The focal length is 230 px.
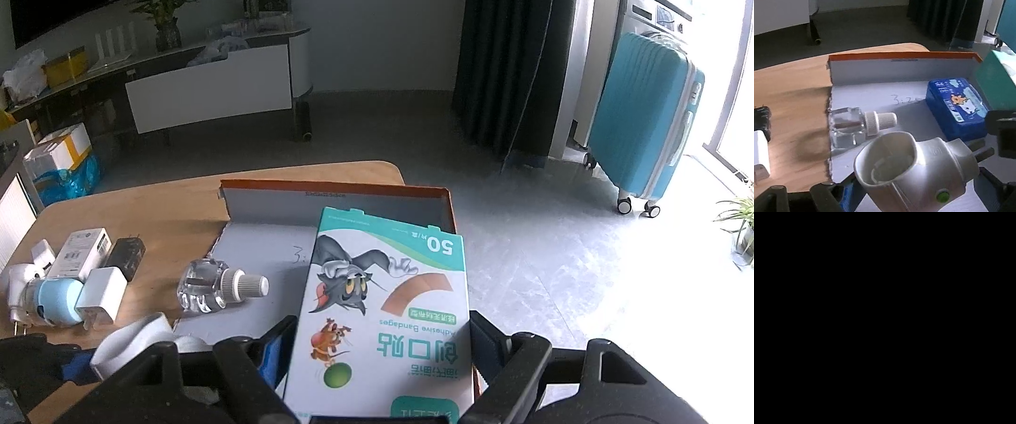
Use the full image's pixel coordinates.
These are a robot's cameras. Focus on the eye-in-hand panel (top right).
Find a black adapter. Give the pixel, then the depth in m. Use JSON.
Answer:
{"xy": [757, 120], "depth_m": 0.251}

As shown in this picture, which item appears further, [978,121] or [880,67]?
[880,67]

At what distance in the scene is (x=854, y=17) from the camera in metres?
1.528

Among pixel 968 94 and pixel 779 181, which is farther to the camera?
pixel 968 94

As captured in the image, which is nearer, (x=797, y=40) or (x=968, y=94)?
(x=968, y=94)

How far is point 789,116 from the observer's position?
0.942ft

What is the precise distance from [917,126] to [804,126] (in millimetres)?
139

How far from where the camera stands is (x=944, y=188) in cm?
11.4

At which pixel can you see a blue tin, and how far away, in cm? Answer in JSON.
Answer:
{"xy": [956, 106], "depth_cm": 25.9}

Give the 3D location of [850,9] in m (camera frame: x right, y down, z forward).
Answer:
(-0.260, -0.674, 1.510)

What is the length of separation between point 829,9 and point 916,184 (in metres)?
1.584

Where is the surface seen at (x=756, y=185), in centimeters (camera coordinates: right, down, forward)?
(-14.0, 8.0, 20.8)

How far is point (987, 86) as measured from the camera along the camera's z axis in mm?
174

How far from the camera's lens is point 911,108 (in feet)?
0.987

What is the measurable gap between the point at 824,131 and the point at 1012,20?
136.2 centimetres

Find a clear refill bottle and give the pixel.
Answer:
(858, 126)

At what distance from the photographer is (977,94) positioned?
0.277 metres

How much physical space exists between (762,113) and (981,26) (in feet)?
4.286

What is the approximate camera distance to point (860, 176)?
119 millimetres

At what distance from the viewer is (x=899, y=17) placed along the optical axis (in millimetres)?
1564

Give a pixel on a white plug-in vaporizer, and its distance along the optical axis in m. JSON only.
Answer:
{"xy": [914, 180], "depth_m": 0.110}

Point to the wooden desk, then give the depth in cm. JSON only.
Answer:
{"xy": [793, 106], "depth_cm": 30.1}

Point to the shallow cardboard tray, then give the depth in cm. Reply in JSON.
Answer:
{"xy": [904, 61], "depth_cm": 32.8}
